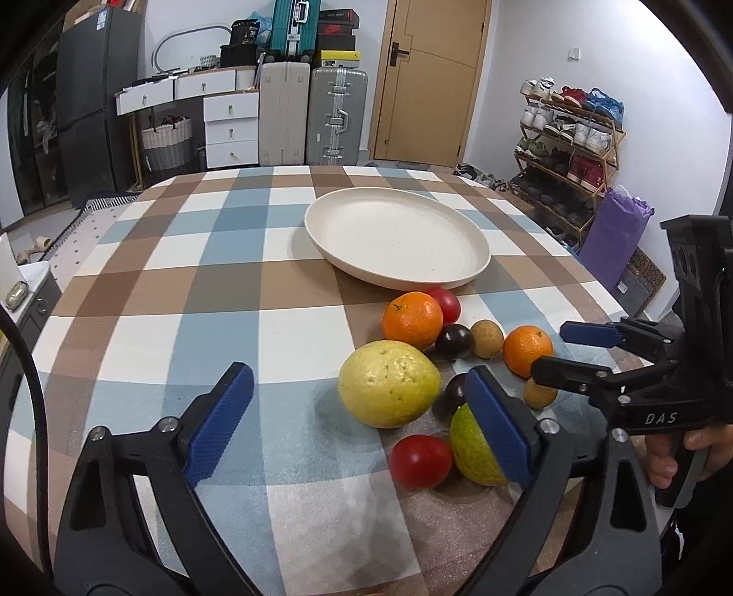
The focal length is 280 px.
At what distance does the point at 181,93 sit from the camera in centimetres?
120.2

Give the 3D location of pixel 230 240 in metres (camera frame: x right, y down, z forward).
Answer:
(-0.142, -0.053, 0.286)

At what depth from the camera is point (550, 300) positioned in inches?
10.46

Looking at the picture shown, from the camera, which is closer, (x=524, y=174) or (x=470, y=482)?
(x=470, y=482)

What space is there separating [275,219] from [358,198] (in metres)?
0.11

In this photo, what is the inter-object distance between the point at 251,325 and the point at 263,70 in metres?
1.82

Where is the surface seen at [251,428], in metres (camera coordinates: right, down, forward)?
(-0.062, 0.082, 0.141)

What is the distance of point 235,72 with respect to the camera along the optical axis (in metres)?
1.25

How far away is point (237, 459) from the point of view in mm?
125

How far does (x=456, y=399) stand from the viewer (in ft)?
0.50

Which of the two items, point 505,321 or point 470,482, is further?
point 505,321

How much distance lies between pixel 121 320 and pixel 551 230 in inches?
76.83

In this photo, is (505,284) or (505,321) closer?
(505,321)

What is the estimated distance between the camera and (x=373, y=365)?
5.27 inches

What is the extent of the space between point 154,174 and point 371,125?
6.176ft

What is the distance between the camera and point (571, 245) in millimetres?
1302

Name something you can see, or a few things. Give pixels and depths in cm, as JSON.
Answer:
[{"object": "green guava", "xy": [477, 447], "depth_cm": 11.0}, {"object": "yellow guava", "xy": [388, 390], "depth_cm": 12.8}, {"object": "empty cream plate", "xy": [399, 239], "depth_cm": 31.2}, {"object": "tomato", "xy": [420, 461], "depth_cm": 11.1}]

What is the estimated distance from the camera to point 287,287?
0.24m
